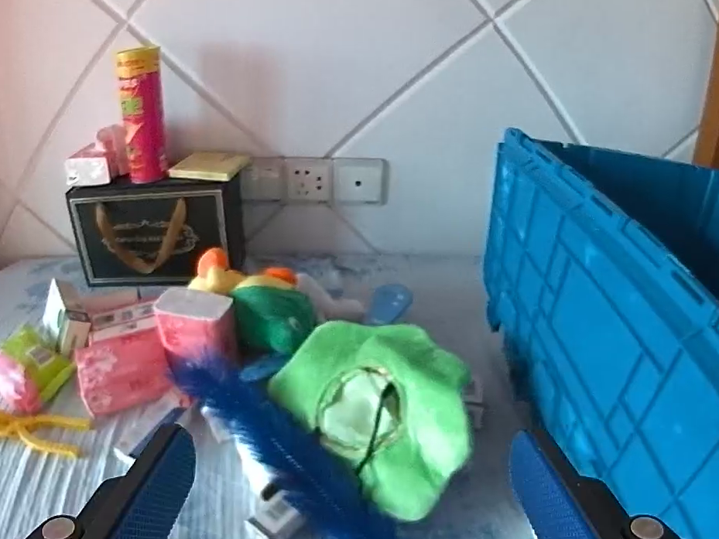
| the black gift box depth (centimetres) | 69.9 |
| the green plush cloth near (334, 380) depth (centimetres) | 45.0 |
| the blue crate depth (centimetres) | 30.2 |
